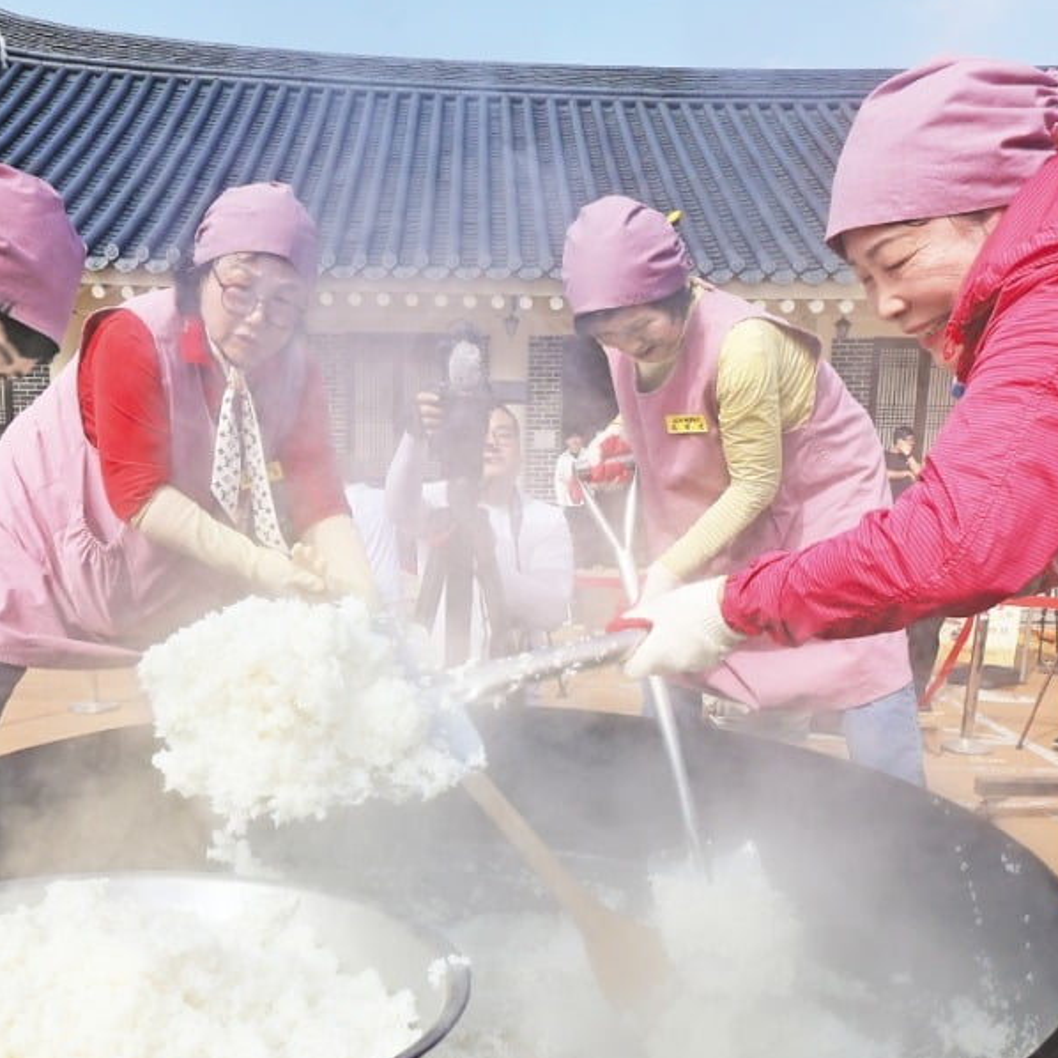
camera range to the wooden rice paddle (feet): 5.0
